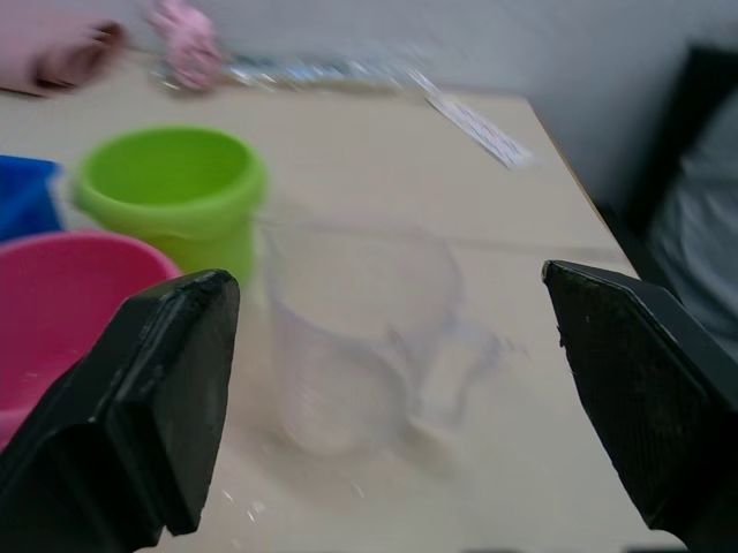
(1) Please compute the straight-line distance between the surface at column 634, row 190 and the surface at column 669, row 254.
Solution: 12.6 centimeters.
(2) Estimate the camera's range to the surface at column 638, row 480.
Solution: 6.9 centimeters.
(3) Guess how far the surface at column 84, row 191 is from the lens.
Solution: 24.3 centimeters.
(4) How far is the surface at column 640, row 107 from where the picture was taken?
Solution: 72.3 centimeters.
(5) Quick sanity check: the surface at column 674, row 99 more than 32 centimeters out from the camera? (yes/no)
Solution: Yes.
